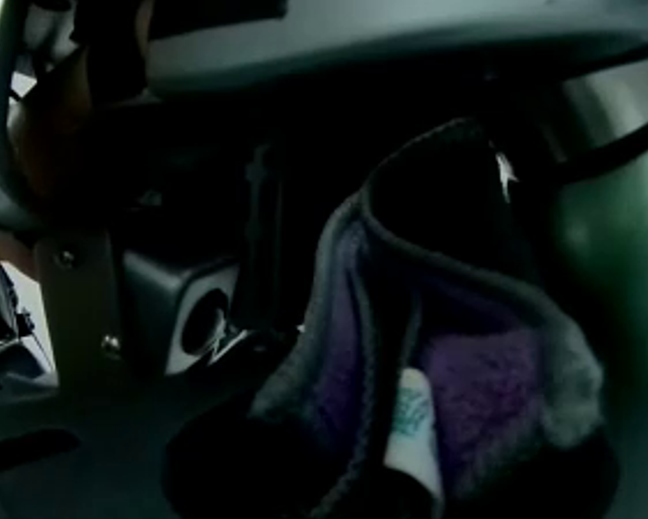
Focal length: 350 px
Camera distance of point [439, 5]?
roughly 1.3 in
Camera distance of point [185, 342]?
roughly 4.0 in
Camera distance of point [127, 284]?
roughly 3.5 in
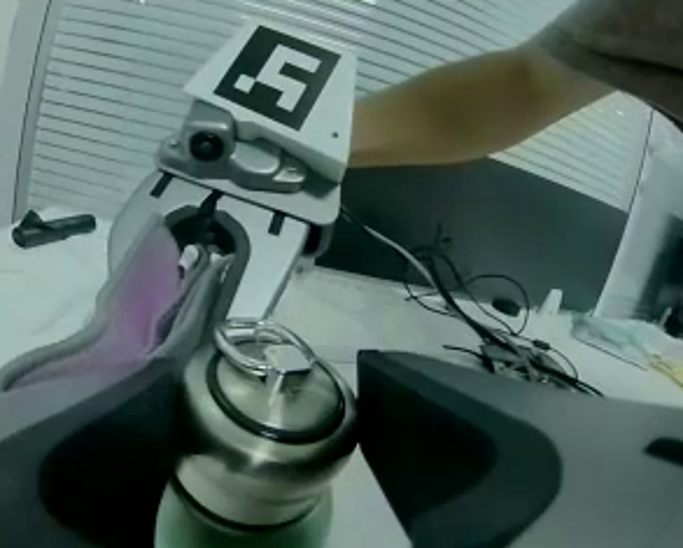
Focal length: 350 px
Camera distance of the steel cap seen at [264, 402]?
roughly 3.5 in
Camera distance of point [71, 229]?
roughly 14.6 in
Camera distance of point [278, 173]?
roughly 6.7 in
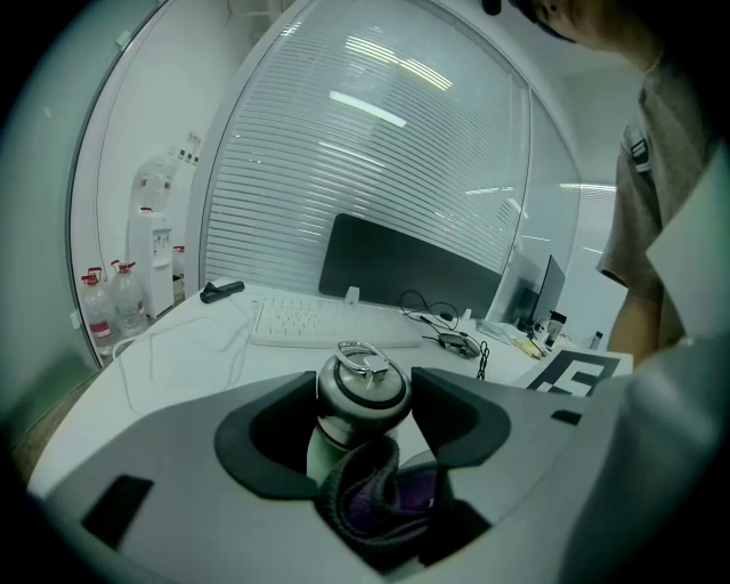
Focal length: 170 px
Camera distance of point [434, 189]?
roughly 21.1 in
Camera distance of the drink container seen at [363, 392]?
roughly 3.5 in
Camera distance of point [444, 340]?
roughly 17.1 in
